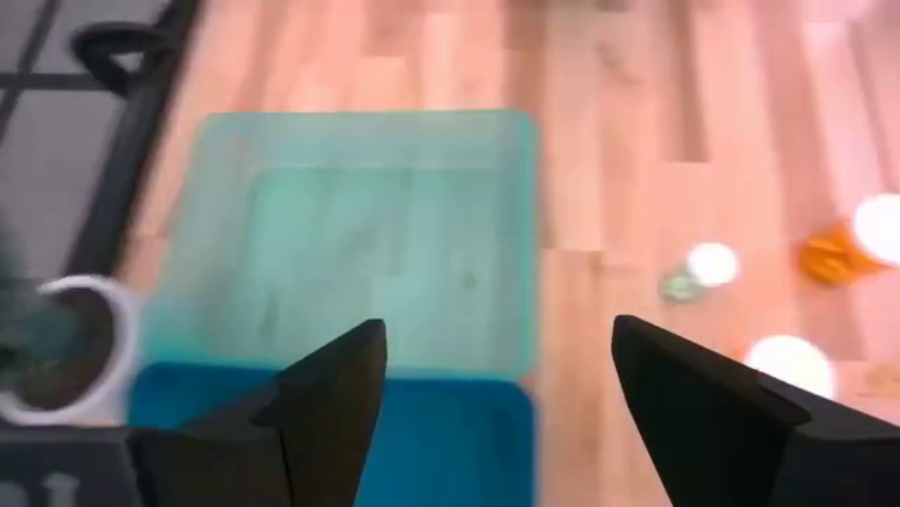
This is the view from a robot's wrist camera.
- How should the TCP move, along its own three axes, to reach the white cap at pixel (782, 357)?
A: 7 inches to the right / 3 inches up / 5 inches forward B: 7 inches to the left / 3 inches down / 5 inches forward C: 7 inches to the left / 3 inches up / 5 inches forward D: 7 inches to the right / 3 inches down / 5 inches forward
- D: 7 inches to the right / 3 inches down / 5 inches forward
